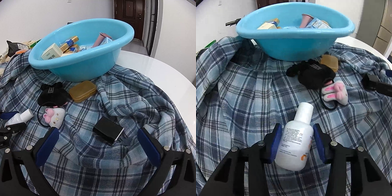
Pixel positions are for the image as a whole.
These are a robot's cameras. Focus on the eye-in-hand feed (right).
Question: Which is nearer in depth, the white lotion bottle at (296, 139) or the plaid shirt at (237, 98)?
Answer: white lotion bottle

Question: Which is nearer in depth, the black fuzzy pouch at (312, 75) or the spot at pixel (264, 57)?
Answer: black fuzzy pouch at (312, 75)

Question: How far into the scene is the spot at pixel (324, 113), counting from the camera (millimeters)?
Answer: 144

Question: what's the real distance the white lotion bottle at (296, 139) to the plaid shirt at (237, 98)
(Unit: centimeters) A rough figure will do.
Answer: 13

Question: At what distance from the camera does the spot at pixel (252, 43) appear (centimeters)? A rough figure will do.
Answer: 25

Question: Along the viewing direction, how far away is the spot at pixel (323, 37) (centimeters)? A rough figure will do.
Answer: 11

